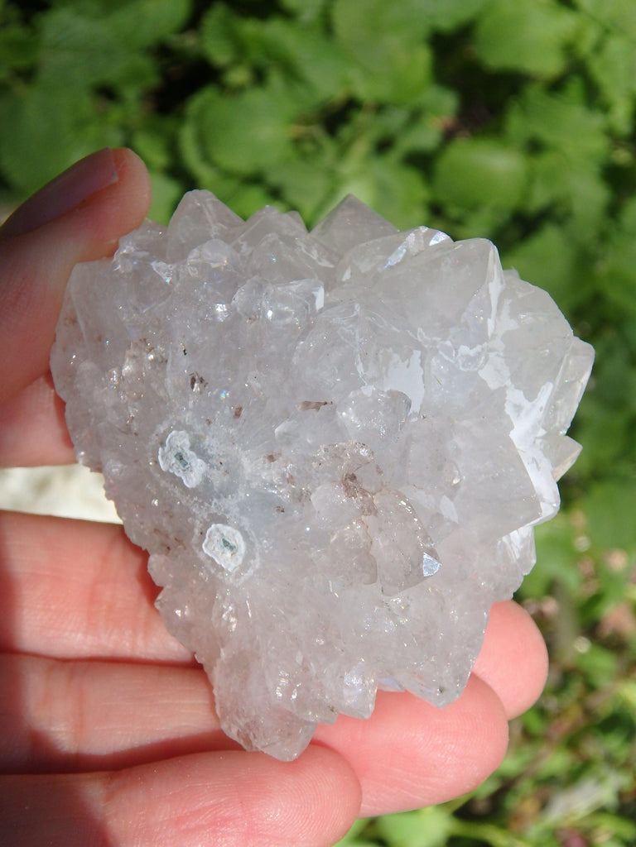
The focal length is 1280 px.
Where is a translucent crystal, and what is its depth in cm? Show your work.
Position in the image: (319, 446)
Edge pixels: (191, 196), (450, 700)
Span in pixels = √((450 − 191)² + (700 − 196)²) = 567 px
Actual span ≈ 6.7 cm
Distance from the camera = focal length × actual span ÷ span in pixels = 1280 × 6.7 ÷ 567 = 15.1 cm
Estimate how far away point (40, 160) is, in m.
0.207
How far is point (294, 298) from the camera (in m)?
0.147
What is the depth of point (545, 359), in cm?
15.0
